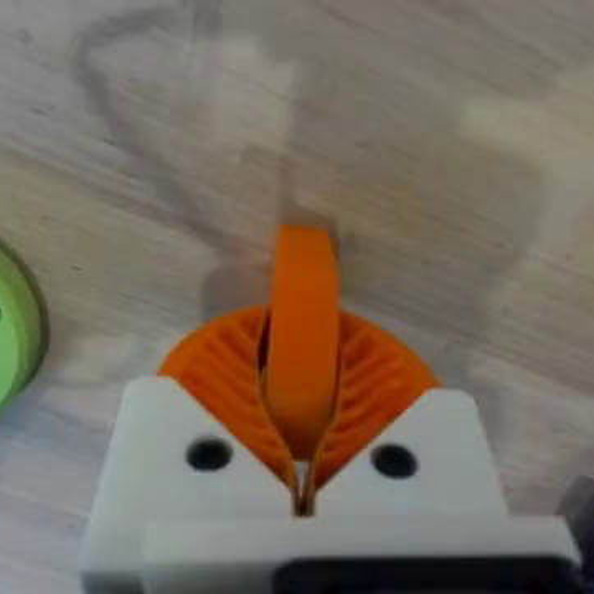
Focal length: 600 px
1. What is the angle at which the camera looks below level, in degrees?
66
